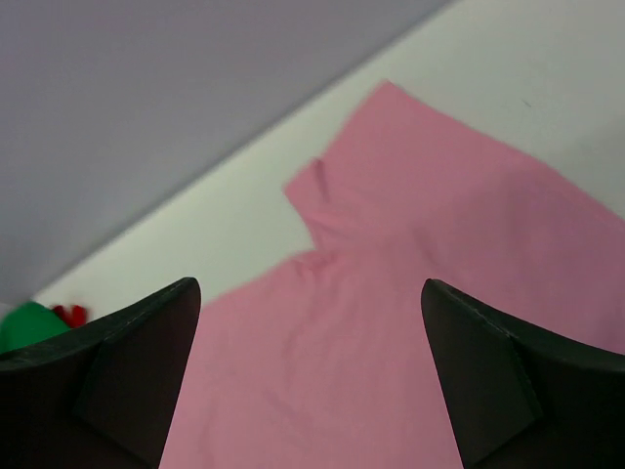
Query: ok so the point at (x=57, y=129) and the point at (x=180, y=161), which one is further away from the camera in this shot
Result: The point at (x=180, y=161).
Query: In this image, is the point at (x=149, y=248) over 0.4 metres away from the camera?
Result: Yes.
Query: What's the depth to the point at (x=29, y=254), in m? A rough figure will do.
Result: 0.65 metres.
